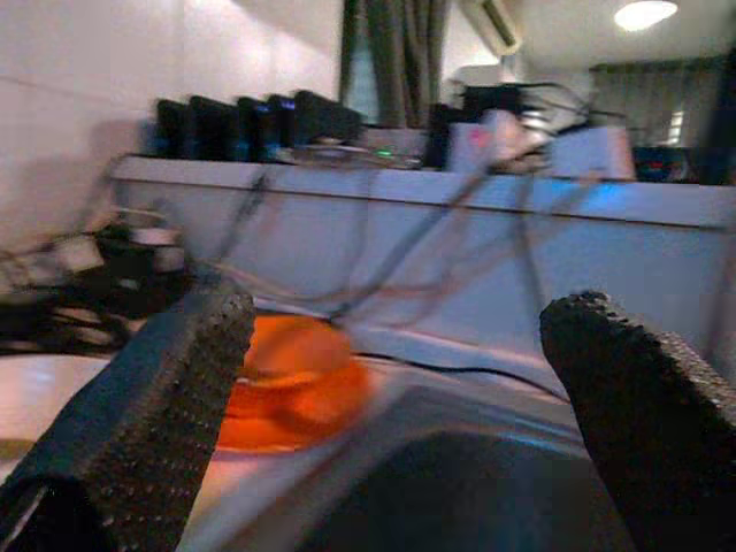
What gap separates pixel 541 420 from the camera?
17.54 inches

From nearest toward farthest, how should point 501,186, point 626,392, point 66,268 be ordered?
point 626,392, point 501,186, point 66,268

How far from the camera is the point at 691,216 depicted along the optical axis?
0.398 metres

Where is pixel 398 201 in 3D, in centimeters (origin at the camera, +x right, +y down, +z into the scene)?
(4.0, -8.2, 53.8)

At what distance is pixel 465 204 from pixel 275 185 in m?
0.263

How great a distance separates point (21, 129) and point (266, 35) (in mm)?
579

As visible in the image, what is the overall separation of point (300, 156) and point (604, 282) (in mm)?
360

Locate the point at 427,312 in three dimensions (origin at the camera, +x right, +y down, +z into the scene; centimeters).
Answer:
(7.4, 4.6, 54.6)

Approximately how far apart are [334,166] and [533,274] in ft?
0.841

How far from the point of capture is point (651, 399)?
0.070 m

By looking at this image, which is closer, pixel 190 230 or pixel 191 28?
pixel 190 230

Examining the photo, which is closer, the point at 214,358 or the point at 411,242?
the point at 214,358

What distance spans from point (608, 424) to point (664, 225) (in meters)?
0.413

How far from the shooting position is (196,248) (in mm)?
737

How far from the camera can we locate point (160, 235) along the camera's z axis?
68.2cm

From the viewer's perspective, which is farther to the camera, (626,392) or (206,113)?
(206,113)

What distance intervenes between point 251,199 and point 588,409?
61.6cm

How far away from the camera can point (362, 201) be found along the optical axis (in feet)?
1.849

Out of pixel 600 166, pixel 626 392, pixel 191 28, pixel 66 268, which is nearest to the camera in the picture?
pixel 626 392

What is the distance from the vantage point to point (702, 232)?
1.319 feet

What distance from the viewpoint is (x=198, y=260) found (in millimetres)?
734

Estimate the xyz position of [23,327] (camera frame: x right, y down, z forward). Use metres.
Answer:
(-0.358, 0.057, 0.488)

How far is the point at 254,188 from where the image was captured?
25.31 inches
